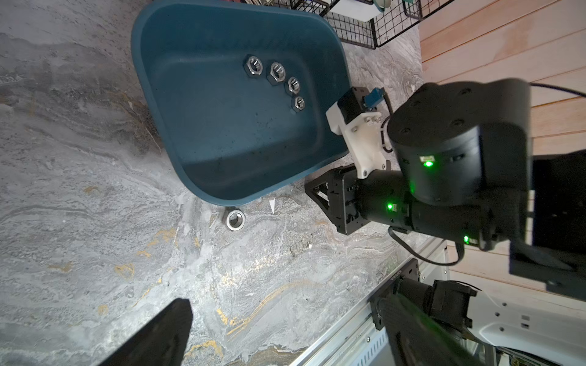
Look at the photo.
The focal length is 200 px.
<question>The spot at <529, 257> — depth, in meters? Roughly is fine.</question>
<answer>Approximately 0.13 meters.</answer>
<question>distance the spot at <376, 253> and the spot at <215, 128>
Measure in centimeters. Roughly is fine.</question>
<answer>Approximately 38 centimeters.</answer>
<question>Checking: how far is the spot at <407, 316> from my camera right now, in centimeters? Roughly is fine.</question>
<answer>Approximately 8 centimeters.</answer>
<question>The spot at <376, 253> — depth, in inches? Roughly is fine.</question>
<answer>Approximately 17 inches.</answer>
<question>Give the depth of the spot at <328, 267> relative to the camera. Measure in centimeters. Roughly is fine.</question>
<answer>Approximately 34 centimeters.</answer>
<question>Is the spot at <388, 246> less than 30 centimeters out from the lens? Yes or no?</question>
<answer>No.</answer>
